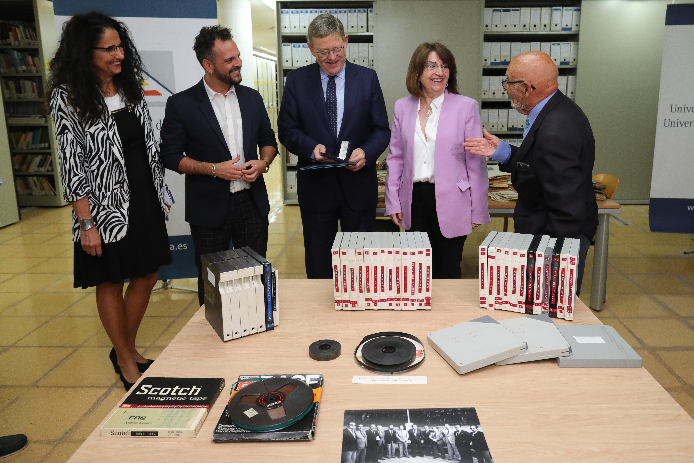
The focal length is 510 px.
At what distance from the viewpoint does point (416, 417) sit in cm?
132

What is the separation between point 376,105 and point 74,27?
61.0 inches

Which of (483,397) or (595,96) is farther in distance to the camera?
(595,96)

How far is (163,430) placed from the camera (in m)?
1.29

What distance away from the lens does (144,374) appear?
5.18 ft

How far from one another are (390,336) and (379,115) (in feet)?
5.18

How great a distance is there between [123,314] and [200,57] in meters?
1.42

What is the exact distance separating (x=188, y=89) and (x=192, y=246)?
4.85ft

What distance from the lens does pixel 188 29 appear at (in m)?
3.60

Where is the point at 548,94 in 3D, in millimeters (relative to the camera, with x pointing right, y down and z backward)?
(919, -626, -2326)

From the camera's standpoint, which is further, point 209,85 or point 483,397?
point 209,85

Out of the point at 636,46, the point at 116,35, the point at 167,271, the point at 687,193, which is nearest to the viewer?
the point at 116,35

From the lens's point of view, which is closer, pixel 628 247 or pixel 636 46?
pixel 628 247

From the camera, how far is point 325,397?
1.43m

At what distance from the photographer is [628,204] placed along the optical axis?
7.09 meters

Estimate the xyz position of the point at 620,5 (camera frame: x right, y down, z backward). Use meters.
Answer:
(3.51, -2.90, -6.54)

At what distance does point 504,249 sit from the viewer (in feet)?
6.32

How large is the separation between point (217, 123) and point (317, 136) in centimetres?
55

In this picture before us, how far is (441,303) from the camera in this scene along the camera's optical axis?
6.74 ft

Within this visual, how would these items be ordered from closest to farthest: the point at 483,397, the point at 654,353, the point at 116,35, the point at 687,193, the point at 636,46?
1. the point at 483,397
2. the point at 116,35
3. the point at 654,353
4. the point at 687,193
5. the point at 636,46

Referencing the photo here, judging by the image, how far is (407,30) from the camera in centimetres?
681

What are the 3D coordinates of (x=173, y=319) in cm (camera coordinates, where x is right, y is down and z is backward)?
(-126, 64, -371)

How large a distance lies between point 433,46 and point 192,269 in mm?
2536
